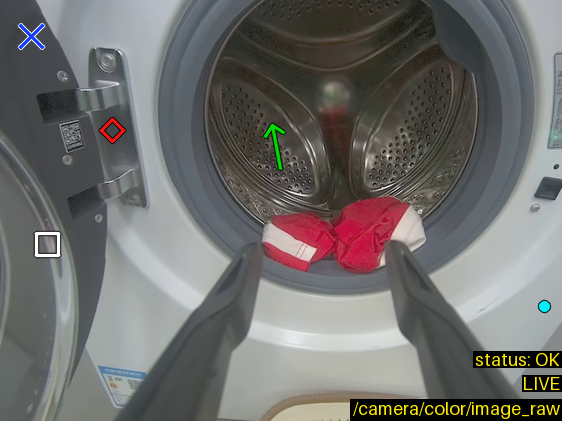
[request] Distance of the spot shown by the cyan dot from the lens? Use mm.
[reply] 315 millimetres.
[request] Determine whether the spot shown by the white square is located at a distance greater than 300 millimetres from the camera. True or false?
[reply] False.
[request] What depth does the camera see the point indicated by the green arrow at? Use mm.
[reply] 662 millimetres.
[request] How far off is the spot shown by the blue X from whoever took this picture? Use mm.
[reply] 206 millimetres.
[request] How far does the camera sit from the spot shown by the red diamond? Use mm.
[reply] 292 millimetres.
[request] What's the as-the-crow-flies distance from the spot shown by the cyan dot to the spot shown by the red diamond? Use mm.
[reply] 491 millimetres.
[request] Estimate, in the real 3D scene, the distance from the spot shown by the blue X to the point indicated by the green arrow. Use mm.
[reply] 482 millimetres.
